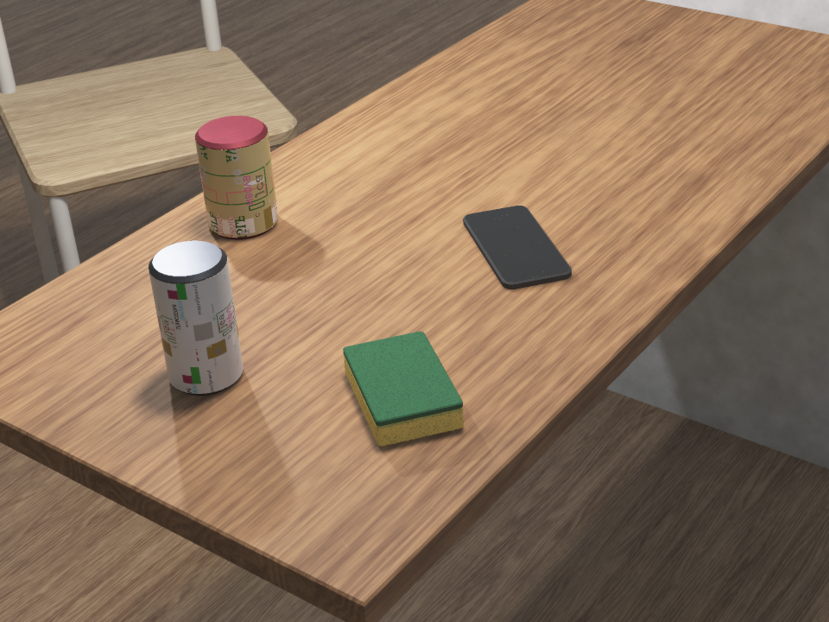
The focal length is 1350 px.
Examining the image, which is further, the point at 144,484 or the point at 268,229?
the point at 268,229

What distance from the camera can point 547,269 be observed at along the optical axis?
130.2cm

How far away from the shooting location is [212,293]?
3.669ft

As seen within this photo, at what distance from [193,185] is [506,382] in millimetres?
1998

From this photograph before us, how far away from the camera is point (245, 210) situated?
1.376 m

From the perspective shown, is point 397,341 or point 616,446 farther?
point 616,446

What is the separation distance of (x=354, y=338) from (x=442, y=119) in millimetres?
470

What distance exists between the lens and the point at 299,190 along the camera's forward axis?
58.40 inches

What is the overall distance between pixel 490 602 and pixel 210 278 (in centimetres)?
95.7

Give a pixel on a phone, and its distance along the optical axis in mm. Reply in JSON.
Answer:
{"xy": [516, 247], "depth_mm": 1340}

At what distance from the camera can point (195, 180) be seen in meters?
3.067

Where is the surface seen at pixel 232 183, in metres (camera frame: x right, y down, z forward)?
(-0.183, -0.128, 1.358)

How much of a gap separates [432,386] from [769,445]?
1.199m

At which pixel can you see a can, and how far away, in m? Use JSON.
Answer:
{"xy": [196, 317], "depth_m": 1.122}

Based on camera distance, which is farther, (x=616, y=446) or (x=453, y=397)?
(x=616, y=446)

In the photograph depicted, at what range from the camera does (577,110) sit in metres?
1.622

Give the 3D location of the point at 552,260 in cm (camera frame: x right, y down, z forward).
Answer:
(13.5, -4.9, 131.6)

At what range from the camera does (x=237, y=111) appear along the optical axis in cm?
226.0

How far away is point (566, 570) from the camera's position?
1.960 metres
